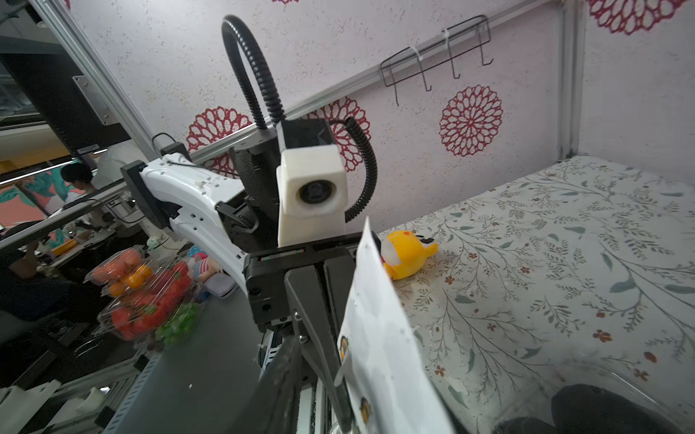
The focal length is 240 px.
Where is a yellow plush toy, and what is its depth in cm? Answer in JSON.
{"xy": [404, 252], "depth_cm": 48.0}
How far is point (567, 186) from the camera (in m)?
0.561
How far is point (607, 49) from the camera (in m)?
0.519
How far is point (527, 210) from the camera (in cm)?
54.7
